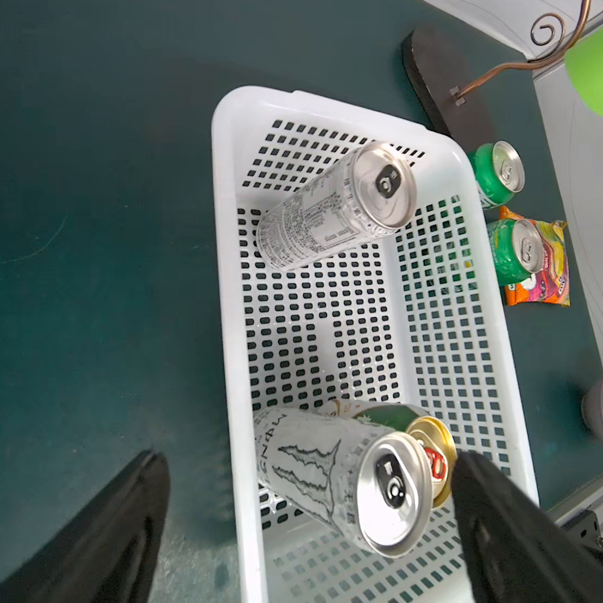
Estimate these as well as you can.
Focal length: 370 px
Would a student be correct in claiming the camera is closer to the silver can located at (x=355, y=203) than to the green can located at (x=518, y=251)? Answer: yes
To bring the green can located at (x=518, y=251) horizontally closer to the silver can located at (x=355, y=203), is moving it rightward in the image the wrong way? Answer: yes
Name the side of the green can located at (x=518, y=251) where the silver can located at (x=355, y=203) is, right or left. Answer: left
